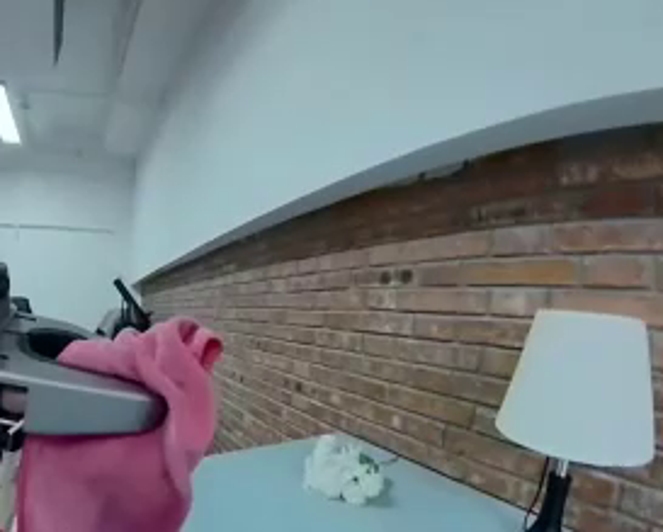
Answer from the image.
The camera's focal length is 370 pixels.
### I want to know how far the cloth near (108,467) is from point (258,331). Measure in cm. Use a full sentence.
The real-world distance between the cloth near (108,467) and point (258,331) is approximately 133.5 cm.

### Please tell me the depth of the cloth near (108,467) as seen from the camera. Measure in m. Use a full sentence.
From the viewpoint of this photo, the cloth near (108,467) is 0.156 m away.

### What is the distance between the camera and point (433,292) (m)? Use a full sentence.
The distance from the camera to point (433,292) is 0.786 m.

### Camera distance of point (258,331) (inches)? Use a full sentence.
From where the picture was taken, point (258,331) is about 57.9 in away.

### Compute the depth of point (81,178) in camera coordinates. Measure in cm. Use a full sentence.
From where the picture was taken, point (81,178) is about 409.7 cm away.

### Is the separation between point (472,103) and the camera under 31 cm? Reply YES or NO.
NO

